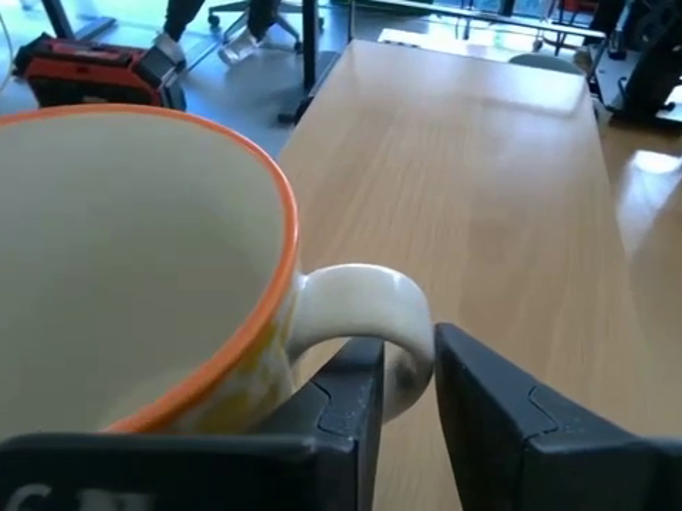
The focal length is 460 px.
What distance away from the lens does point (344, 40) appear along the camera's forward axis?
278.6 cm

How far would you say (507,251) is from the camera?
22.6 cm

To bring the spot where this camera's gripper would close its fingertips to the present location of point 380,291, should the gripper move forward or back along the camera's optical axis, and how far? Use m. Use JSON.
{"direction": "back", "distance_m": 0.021}

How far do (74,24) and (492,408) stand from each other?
3.516 metres

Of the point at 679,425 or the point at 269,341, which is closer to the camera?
the point at 269,341

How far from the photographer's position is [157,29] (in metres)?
2.850

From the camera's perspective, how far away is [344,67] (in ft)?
1.185

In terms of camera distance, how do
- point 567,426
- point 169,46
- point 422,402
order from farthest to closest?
point 169,46
point 422,402
point 567,426

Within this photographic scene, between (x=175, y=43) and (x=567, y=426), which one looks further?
(x=175, y=43)

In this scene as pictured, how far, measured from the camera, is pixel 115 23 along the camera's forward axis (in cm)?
288.4

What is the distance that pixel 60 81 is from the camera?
5.870ft

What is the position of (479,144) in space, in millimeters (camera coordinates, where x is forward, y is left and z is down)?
(292, -89, -72)

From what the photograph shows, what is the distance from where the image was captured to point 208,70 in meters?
2.502

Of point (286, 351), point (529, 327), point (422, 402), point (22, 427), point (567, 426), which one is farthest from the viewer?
point (529, 327)

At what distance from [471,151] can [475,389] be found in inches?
9.35

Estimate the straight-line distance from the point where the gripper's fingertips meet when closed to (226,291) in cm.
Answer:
4.7

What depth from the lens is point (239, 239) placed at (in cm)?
10.8

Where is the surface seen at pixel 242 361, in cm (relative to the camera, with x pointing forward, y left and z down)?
(6.7, 1.4, 1.5)

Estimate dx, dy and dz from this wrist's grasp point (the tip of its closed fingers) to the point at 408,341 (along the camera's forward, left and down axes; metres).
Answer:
(-0.021, 0.003, -0.004)

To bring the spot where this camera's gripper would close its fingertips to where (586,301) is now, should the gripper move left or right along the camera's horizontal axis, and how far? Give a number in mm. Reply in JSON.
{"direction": "right", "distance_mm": 98}

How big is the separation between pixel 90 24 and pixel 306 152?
3263 mm

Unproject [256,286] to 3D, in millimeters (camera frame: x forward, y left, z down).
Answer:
(109, 20, 7)

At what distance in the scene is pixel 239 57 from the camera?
2.588 meters

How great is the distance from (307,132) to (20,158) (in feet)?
0.671

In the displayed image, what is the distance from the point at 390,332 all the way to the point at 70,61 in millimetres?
2070

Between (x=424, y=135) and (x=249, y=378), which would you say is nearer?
(x=249, y=378)

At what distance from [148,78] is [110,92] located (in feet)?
0.596
